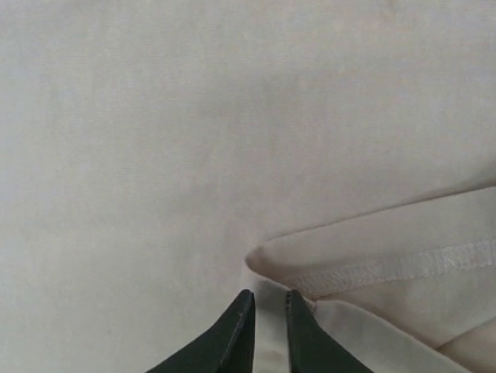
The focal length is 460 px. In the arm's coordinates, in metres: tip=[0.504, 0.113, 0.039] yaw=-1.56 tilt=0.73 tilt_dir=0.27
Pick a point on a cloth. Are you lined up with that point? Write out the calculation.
Cloth: at (135, 126)
Where the gripper would land if lowered straight down: (282, 285)
Error right in the image ≈ -0.053 m
Error up in the image ≈ 0.058 m
Image right, in the arm's axes = (cos(yaw), sin(yaw)) = (cos(-1.56), sin(-1.56)) = (0.011, -1.000)
Image up, in the arm's axes = (-sin(yaw), cos(yaw)) = (1.000, 0.011)
Move = error right × image right + error up × image up = -0.053 × (0.011, -1.000) + 0.058 × (1.000, 0.011) = (0.057, 0.054) m
Target = tip + move = (0.504, 0.113) + (0.057, 0.054) = (0.561, 0.167) m
Distance to move = √(0.057² + 0.054²) = 0.079 m
Lined up (within 0.02 m)? 0.079 ≥ 0.02, so no
